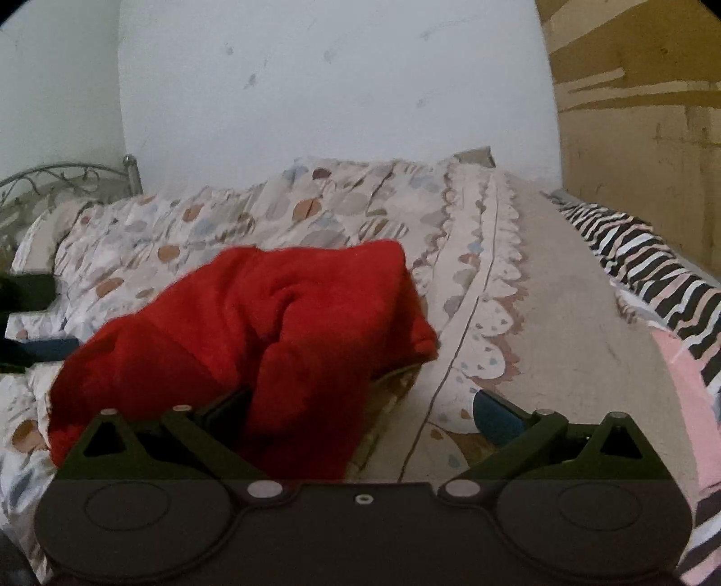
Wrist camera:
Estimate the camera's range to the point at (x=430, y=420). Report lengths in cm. The z-distance from the camera to the point at (x=430, y=420) is 16.4 centimetres.
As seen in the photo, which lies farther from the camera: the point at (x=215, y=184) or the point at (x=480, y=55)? Comparing how far the point at (x=215, y=184) and the point at (x=480, y=55) are from the camera, the farther is the point at (x=215, y=184).
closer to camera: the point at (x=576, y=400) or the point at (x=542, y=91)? Looking at the point at (x=576, y=400) and the point at (x=542, y=91), what sits nearer the lens is the point at (x=576, y=400).
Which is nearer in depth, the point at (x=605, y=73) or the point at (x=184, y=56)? Of the point at (x=605, y=73) and the point at (x=184, y=56), the shallower in depth is the point at (x=605, y=73).
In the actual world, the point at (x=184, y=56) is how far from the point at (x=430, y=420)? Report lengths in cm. The straight-line distance between the point at (x=184, y=56) and the point at (x=430, y=420) is 208.0 centimetres.
